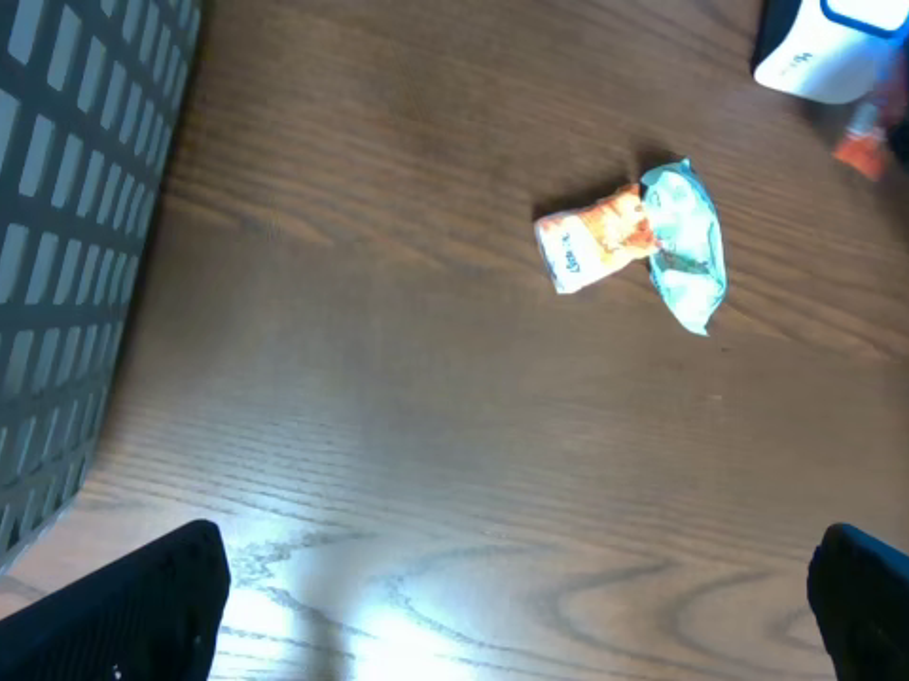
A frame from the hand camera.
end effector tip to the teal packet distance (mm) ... 351
